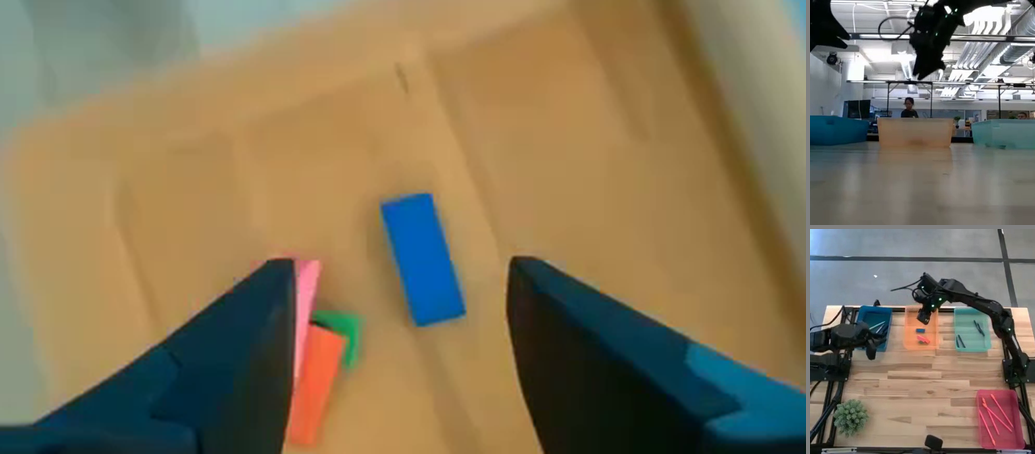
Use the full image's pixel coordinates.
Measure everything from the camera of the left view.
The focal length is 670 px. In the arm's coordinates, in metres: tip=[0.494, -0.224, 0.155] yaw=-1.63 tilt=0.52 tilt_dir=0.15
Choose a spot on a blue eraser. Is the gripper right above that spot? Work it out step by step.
Blue eraser: at (422, 257)
Where the gripper would land: (422, 276)
Offset right in the image: about 0.000 m
Offset up in the image: about 0.008 m
Image right, in the arm's axes = (cos(yaw), sin(yaw)) = (cos(-1.63), sin(-1.63)) = (-0.059, -0.998)
Image up, in the arm's axes = (-sin(yaw), cos(yaw)) = (0.998, -0.059)
Move = offset right * image right + offset up * image up = 0.000 * (-0.059, -0.998) + 0.008 * (0.998, -0.059) = (0.008, 0.000) m
Target = tip + move = (0.494, -0.224) + (0.008, 0.000) = (0.502, -0.224) m
Length of the move = sqrt(0.008^2 + 0.000^2) = 0.008 m
Lined up (within 0.02 m)? 0.008 < 0.02, so yes
